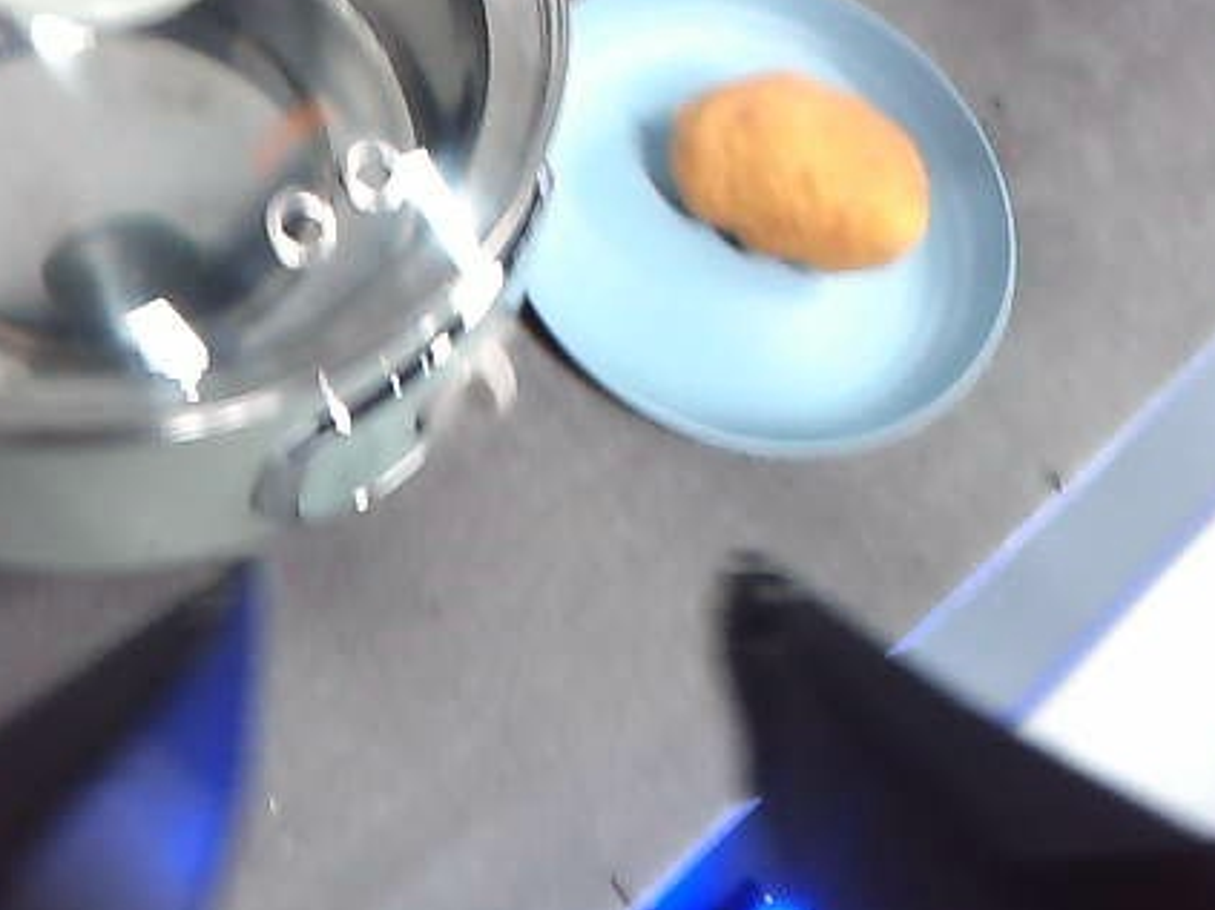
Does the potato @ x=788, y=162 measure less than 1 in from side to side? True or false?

false

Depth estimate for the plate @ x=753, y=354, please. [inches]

18.2 in

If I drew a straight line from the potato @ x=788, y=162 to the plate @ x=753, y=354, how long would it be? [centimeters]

6.9 cm

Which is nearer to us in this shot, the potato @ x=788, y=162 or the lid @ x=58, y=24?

the lid

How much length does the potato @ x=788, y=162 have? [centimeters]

9.3 cm

